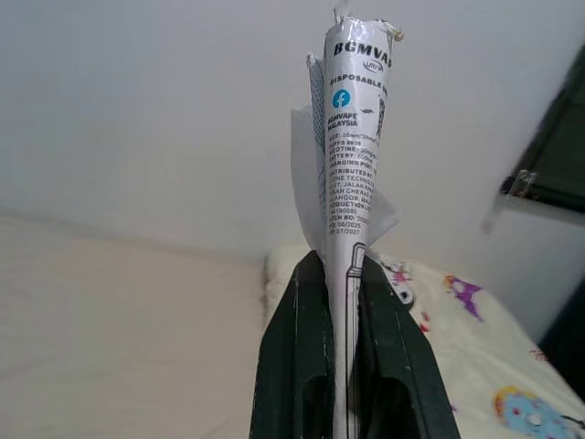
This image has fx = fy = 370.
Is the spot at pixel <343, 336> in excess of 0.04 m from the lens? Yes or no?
yes

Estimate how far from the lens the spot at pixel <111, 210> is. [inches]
33.7 in

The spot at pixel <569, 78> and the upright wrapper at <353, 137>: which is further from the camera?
the spot at pixel <569, 78>

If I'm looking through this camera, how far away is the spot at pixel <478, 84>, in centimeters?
83.6 cm

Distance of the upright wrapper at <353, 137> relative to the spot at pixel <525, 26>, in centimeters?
95.8 cm

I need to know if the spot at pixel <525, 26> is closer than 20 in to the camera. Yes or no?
no

